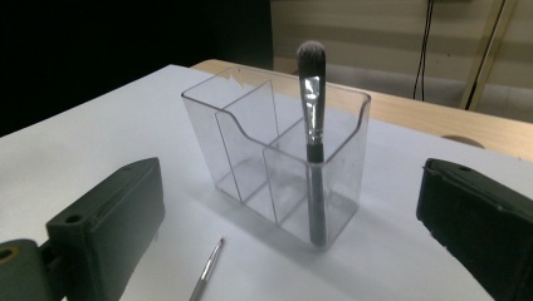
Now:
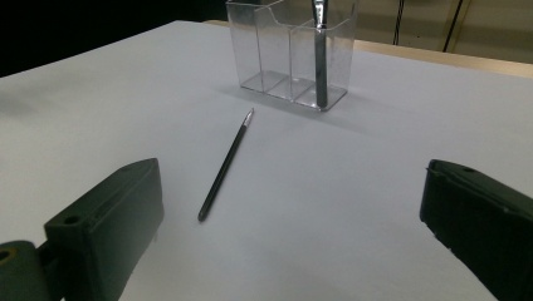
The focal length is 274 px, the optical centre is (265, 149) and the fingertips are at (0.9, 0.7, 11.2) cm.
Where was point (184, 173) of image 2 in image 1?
out of view
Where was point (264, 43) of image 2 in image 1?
[232, 147]
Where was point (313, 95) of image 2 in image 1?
[306, 224]
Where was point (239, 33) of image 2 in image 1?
[202, 133]
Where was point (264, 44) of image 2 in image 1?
[232, 148]
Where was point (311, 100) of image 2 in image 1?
[303, 228]
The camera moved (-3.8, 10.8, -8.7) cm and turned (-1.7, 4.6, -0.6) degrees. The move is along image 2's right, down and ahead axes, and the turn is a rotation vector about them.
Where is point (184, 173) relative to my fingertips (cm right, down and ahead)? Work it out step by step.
Same point in image 1: out of view, so can't triangulate
Estimated depth ≈ 23.5 cm
Right of the camera = (x − centre x) × depth ÷ focal length = (184 − 265) × 23.5 ÷ 274 = -6.9 cm
Down from the camera = (y − centre y) × depth ÷ focal length = (173 − 149) × 23.5 ÷ 274 = 2.1 cm
Offset = (right, down, depth) − fingertips = (-6.9, 2.1, 23.5) − (0.9, 0.7, 11.2) = (-7.8, 1.4, 12.3) cm
Would closing now pinch that exact spot? no
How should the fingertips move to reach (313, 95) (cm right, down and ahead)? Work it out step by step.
Same point in image 1: (306, 224)
Lens distortion: small
Corrected for the turn = (306, 224) rotated by (1.7, -4.6, 0.6) degrees = (283, 215)
Disparity in y = 215 − 95 = 120 px
Pixels from centre = 215 − 149 = 66 px
Depth = (focal length × move down − pixels from centre × move ahead) ÷ disparity = (274 × 10.8 − 66 × (-8.7)) ÷ 120 = (2959.2 − (-574.2)) ÷ 120 = 3533.4 ÷ 120 = 29.4 cm
Right of the camera = (x − centre x) × depth ÷ focal length = (313 − 265) × 29.4 ÷ 274 = 5.2 cm
Down from the camera = (y − centre y) × depth ÷ focal length = (95 − 149) × 29.4 ÷ 274 = -5.8 cm
Offset = (right, down, depth) − fingertips = (5.2, -5.8, 29.4) − (0.9, 0.7, 11.2) = (4.3, -6.5, 18.2) cm
Would closing now pinch that exact spot? no
